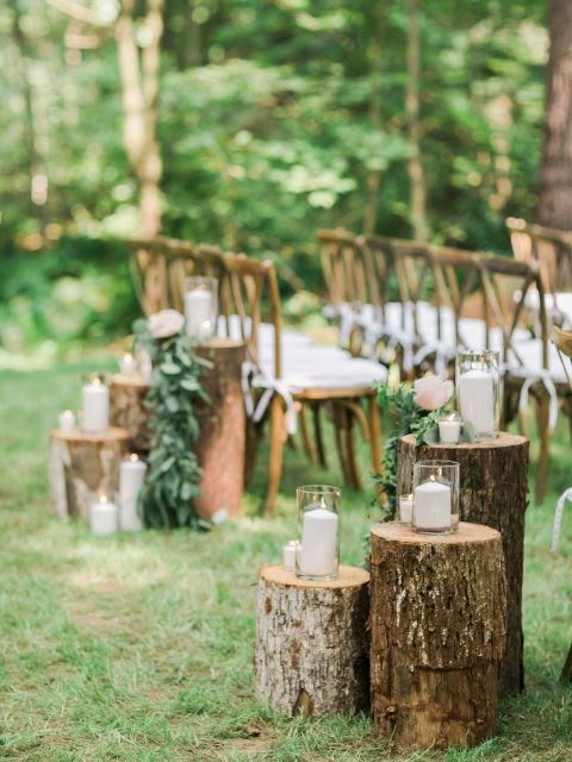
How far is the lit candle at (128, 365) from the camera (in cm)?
486.7
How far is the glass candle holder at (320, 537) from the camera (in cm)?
278.7
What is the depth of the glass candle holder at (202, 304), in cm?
457.0
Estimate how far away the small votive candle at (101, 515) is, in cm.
447.7
